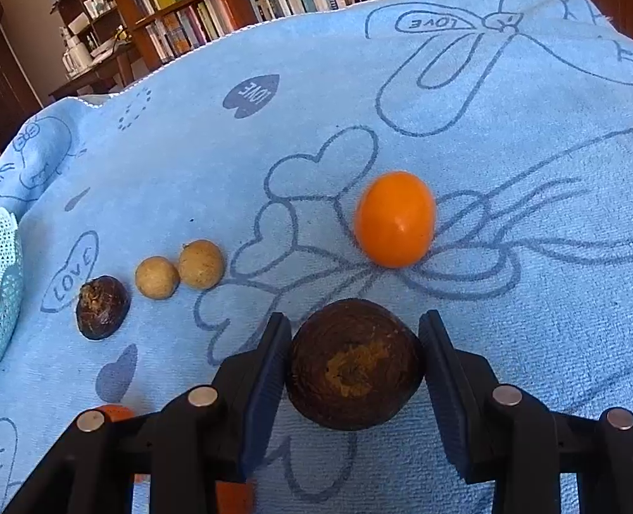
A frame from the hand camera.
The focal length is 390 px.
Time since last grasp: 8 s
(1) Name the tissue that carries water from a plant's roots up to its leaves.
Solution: Xylem
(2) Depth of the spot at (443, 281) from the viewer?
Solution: 16.1 cm
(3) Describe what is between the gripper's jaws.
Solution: A round, dark brown object
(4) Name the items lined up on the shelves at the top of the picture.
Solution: Books
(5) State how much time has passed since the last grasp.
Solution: 8 seconds
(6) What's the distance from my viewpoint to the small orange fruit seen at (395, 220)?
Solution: 15.7 cm
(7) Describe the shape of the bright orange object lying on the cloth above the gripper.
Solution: It is a smooth, slightly elongated oval.
